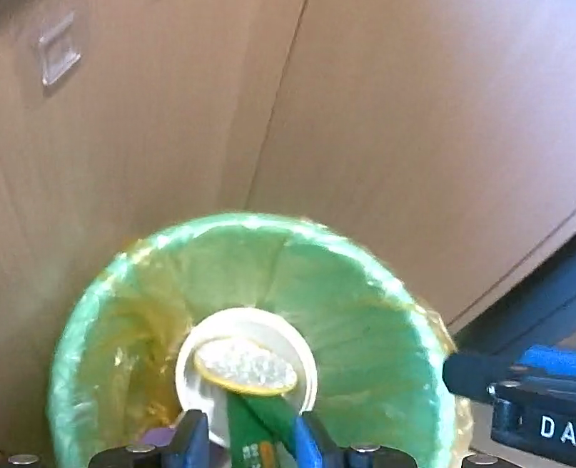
The distance from the camera to the green liner at (362, 324) is 20.2 in.
The estimated depth of the white cup at (191, 389) from the camera is 20.7 in.
Between pixel (559, 128) and pixel (442, 249), the one lying at greater depth is pixel (442, 249).
The z-distance from the camera to pixel (359, 23) is 19.2 in.
Depth-wise, of pixel (398, 236) and pixel (164, 80), the nearer is pixel (164, 80).
Pixel (175, 62) is at a depth of 15.5 in.
